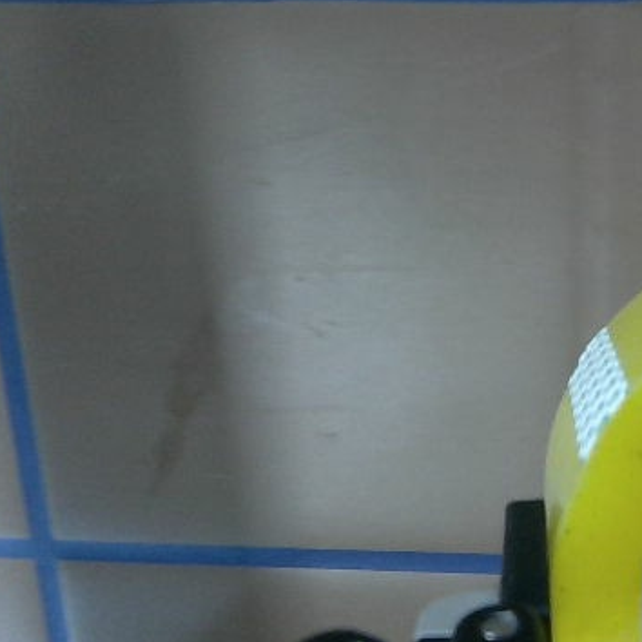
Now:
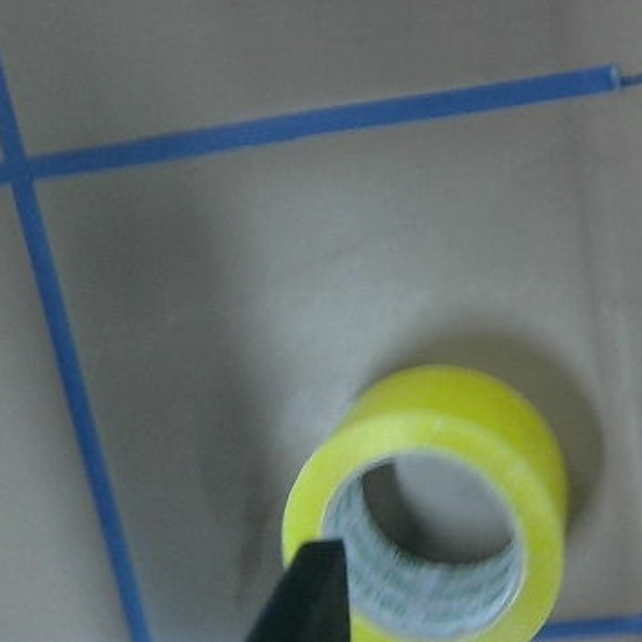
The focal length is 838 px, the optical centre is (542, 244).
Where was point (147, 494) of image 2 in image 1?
[62, 367]
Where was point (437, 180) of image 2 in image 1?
[425, 71]
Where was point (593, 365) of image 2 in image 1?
[561, 292]
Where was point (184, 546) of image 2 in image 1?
[96, 428]
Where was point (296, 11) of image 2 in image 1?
out of view
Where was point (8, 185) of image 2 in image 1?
out of view
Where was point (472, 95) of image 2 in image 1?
out of view
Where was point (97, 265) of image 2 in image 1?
[32, 111]
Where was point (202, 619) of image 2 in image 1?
[107, 506]
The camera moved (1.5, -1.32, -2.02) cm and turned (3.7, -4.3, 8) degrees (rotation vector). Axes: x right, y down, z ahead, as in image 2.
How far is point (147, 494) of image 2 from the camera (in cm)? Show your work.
Match in image 1: (62, 367)
Lens distortion: small
Without the rotation = (62, 367) rotated by (-3.7, 4.3, -8) degrees = (161, 477)
Disparity in y = 477 − 494 = -17 px
Pixels from centre = 477 − 244 = 233 px
Depth = (focal length × move down − pixels from centre × move ahead) / disparity = (838 × (-1.32) − 233 × (-2.02)) / (-17) = (-1106.16 − (-470.66)) / (-17) = -635.5 / (-17) = 37.4 cm
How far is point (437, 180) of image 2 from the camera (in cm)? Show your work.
Match in image 1: (425, 71)
Lens distortion: small
Without the rotation = (425, 71) rotated by (-3.7, 4.3, -8) degrees = (471, 141)
Disparity in y = 141 − 180 = -39 px
Pixels from centre = 141 − 244 = -103 px
Depth = (focal length × move down − pixels from centre × move ahead) / disparity = (838 × (-1.32) − (-103) × (-2.02)) / (-39) = (-1106.16 − 208.06) / (-39) = -1314.22 / (-39) = 33.7 cm
